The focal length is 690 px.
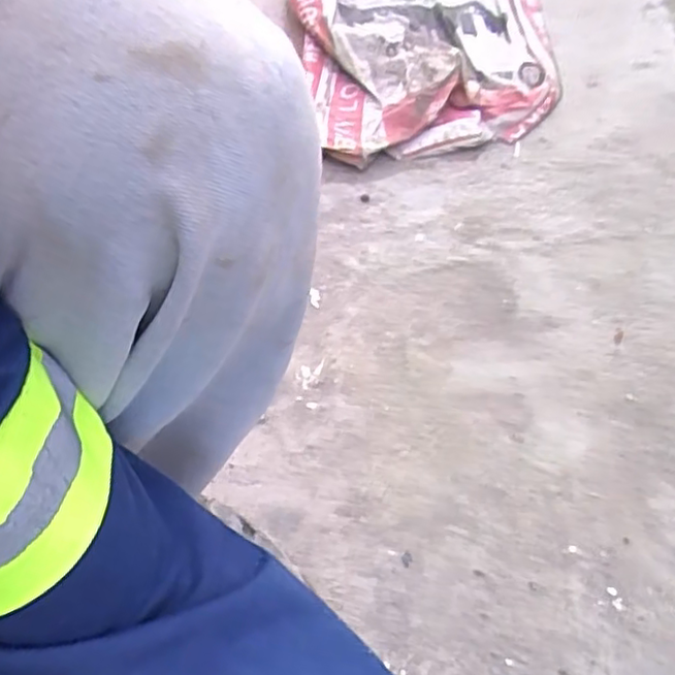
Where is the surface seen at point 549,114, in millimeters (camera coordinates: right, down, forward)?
(262, -277, 918)

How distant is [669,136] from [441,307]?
0.39m

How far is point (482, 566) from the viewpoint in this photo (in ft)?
1.97

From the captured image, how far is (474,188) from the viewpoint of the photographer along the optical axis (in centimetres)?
86.1

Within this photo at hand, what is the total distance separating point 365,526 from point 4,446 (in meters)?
0.47

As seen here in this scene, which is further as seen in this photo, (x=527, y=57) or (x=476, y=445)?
(x=527, y=57)

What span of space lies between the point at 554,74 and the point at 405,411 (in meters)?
0.53

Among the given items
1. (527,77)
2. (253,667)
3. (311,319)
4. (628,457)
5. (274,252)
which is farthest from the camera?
(527,77)

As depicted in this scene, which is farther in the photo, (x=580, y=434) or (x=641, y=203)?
(x=641, y=203)

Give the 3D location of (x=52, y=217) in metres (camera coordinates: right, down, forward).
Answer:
(-0.071, -0.030, 0.168)

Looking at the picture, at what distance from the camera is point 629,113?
36.50 inches

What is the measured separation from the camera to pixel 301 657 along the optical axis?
0.867 ft

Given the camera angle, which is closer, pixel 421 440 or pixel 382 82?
pixel 421 440

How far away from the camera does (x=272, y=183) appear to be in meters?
0.20

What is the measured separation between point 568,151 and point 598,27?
244 millimetres

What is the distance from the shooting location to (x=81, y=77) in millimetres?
159

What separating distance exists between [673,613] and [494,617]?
5.72 inches

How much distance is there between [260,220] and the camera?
7.79 inches

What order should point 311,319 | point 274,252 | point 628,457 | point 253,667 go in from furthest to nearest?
point 311,319 → point 628,457 → point 253,667 → point 274,252

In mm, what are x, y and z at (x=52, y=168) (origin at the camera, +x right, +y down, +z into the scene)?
(-68, -40, 163)

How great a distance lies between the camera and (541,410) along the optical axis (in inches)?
27.22

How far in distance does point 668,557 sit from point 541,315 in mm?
266

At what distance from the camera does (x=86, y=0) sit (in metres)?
0.16
